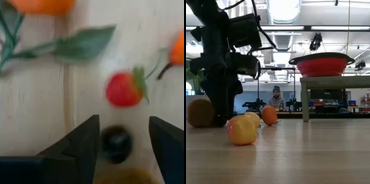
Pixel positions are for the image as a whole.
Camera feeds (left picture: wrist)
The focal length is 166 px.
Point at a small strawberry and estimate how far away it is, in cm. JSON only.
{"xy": [123, 89], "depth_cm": 11.8}
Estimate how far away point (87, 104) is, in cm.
11.9
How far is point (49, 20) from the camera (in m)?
0.110
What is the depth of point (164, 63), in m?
0.126
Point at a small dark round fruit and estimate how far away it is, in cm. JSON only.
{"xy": [116, 144], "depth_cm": 11.8}
